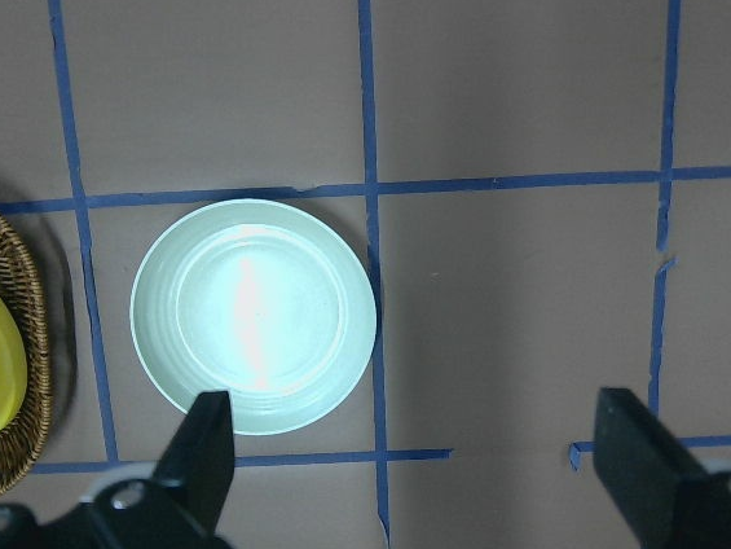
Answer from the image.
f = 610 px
what depth is the plate at column 251, row 317 at
In mm, please. -> Around 508 mm
Estimate how far from the lens the surface at column 593, row 479 is. In mm, please. -> Around 548 mm
At what distance from the camera does the surface at column 586, row 390 appear in mm? -> Around 529 mm
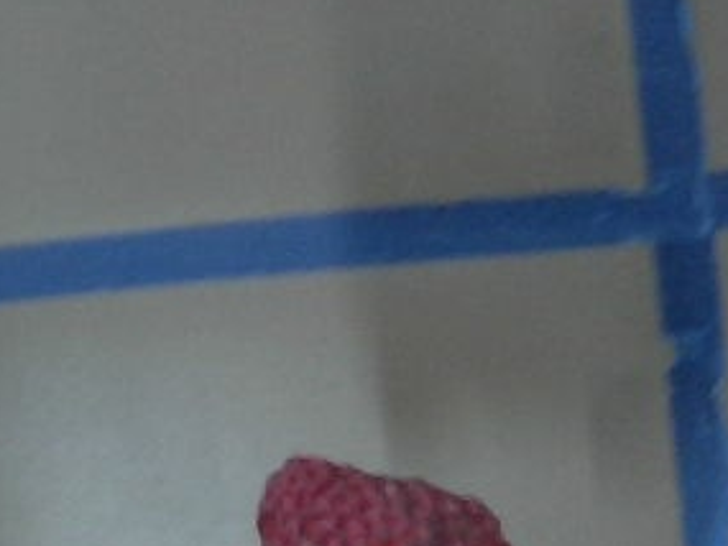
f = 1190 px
what depth is the surface at column 200, row 419 at
In mm, please. -> Around 201 mm
Estimate how far from the lens the surface at column 509, row 82 is. In mm, please. -> Around 193 mm
At what distance from the camera does the surface at column 57, row 432 appear in mm? -> Around 202 mm
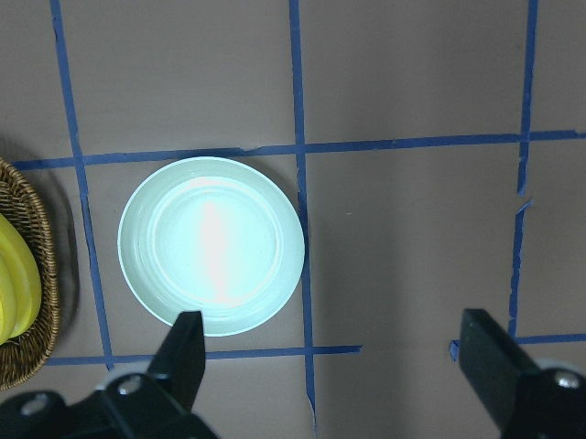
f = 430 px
what depth is the mint-green plate at column 211, row 246 at
In mm, please. -> Around 473 mm
Estimate how far from the lens the surface at column 538, row 133 is. In mm, please. -> Around 456 mm
At what distance from the camera does the surface at column 469, row 192 appear in mm? -> Around 468 mm
